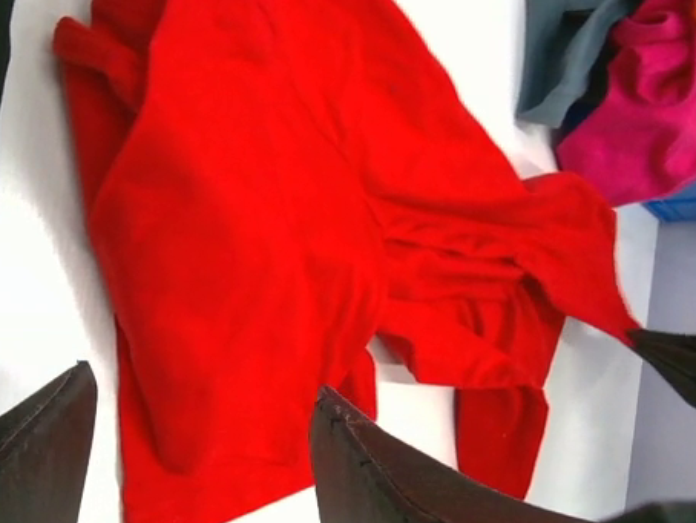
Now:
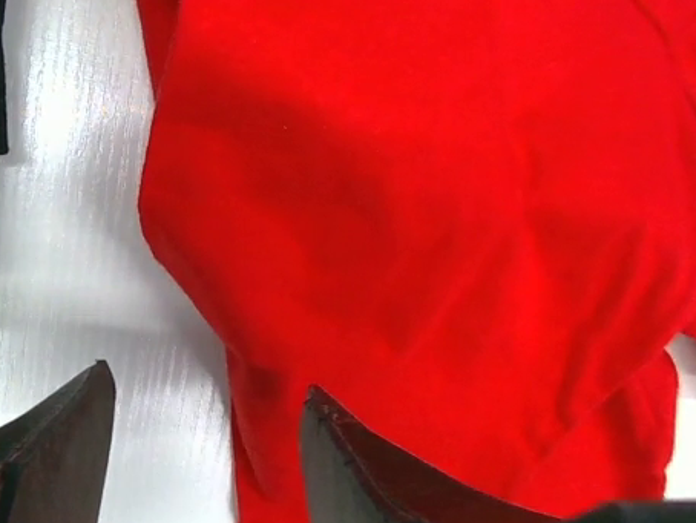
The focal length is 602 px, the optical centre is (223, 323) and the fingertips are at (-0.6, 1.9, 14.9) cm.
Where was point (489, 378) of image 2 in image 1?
[282, 367]
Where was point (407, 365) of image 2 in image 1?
[240, 355]
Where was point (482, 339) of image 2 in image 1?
[278, 339]
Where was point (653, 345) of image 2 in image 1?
[362, 343]
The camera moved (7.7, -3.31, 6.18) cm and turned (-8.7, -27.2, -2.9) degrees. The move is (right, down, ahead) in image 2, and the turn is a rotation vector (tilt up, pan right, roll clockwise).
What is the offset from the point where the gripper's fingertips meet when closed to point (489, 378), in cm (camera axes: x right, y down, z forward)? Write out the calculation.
Same point in image 1: (282, 367)
Lens distortion: small
Without the rotation = (282, 367) rotated by (8.7, 27.2, 2.9) degrees = (611, 285)
Disparity in x = 611 - 489 = 122 px
Pixels from centre = 611 - 223 = 388 px
Depth = (focal length · move right - pixels from centre · move ahead) / disparity = (602 · 7.7 - 388 · 6.18) / 122 = (4635.4 - 2397.84) / 122 = 2237.56 / 122 = 18.3 cm
Right of the camera = (x - centre x) · depth / focal length = (489 - 223) · 18.3 / 602 = 8.1 cm
Down from the camera = (y - centre y) · depth / focal length = (378 - 323) · 18.3 / 602 = 1.7 cm
Offset = (right, down, depth) - fingertips = (8.1, 1.7, 18.3) - (-0.6, 1.9, 14.9) = (8.7, -0.2, 3.4) cm
Between the fingers? no
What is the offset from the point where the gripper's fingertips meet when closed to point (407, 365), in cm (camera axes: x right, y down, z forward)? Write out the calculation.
Same point in image 1: (240, 355)
Lens distortion: small
Without the rotation = (240, 355) rotated by (8.7, 27.2, 2.9) degrees = (556, 269)
Disparity in x = 556 - 407 = 149 px
Pixels from centre = 556 - 223 = 333 px
Depth = (focal length · move right - pixels from centre · move ahead) / disparity = (602 · 7.7 - 333 · 6.18) / 149 = (4635.4 - 2057.94) / 149 = 2577.46 / 149 = 17.3 cm
Right of the camera = (x - centre x) · depth / focal length = (407 - 223) · 17.3 / 602 = 5.3 cm
Down from the camera = (y - centre y) · depth / focal length = (365 - 323) · 17.3 / 602 = 1.2 cm
Offset = (right, down, depth) - fingertips = (5.3, 1.2, 17.3) - (-0.6, 1.9, 14.9) = (5.9, -0.7, 2.4) cm
Between the fingers? no
